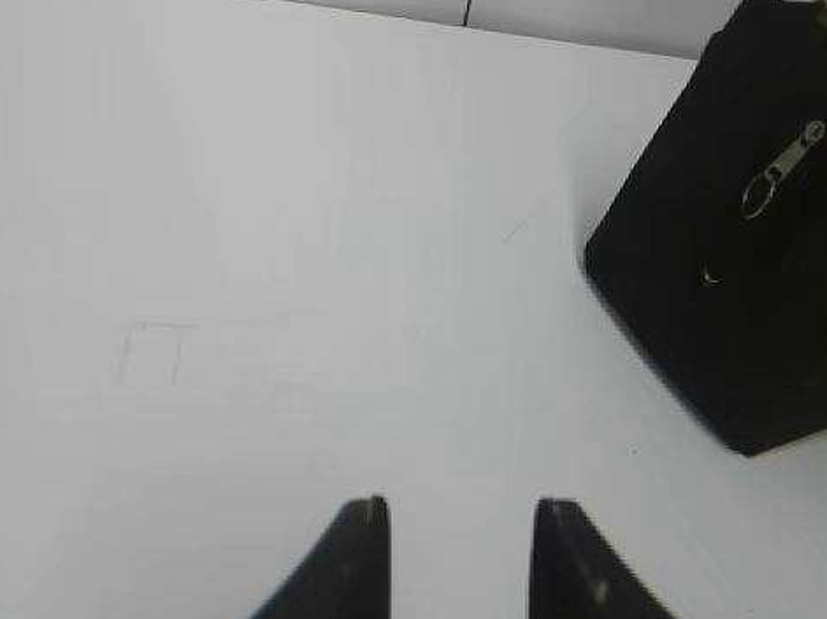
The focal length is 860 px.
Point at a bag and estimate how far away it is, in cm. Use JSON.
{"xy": [798, 248], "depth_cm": 38.5}
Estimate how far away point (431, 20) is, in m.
0.697
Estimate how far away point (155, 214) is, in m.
0.498
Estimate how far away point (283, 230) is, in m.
0.508
